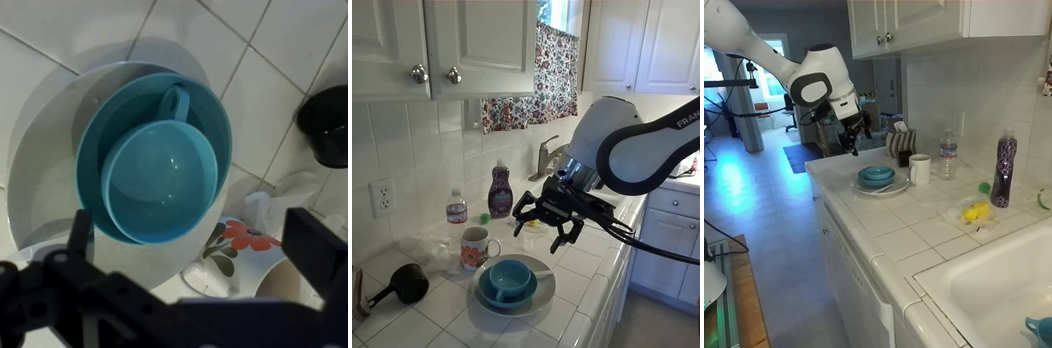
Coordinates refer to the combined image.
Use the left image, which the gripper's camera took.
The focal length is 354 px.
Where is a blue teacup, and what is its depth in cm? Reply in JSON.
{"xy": [158, 185], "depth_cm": 32.1}
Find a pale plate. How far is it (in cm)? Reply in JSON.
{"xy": [45, 183], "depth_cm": 29.4}
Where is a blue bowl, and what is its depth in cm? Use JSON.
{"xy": [125, 115], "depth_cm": 28.5}
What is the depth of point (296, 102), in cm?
41.5
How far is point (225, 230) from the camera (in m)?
0.379
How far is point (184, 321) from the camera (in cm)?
7.8
